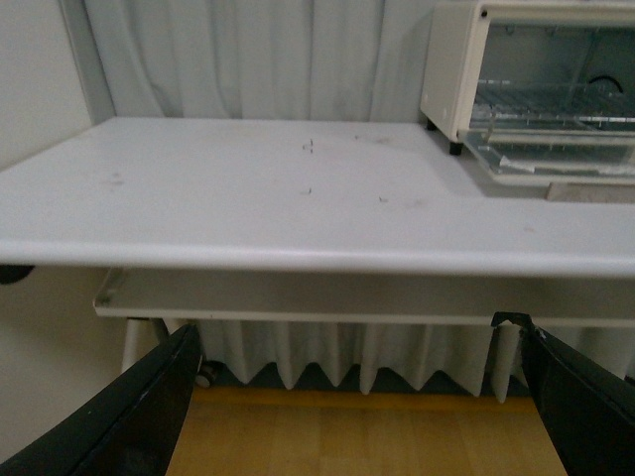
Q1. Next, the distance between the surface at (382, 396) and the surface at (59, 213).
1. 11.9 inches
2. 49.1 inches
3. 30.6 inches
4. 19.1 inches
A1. 3. 30.6 inches

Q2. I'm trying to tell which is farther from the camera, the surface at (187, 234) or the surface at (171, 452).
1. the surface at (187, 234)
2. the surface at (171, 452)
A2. 1. the surface at (187, 234)

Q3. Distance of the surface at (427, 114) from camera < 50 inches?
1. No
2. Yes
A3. 2. Yes

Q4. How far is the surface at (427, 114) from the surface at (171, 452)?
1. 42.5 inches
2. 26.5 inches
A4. 2. 26.5 inches

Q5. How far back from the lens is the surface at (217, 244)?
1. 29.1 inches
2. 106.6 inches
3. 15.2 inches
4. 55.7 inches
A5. 3. 15.2 inches

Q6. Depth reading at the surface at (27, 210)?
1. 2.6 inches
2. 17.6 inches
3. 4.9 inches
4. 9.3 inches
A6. 2. 17.6 inches

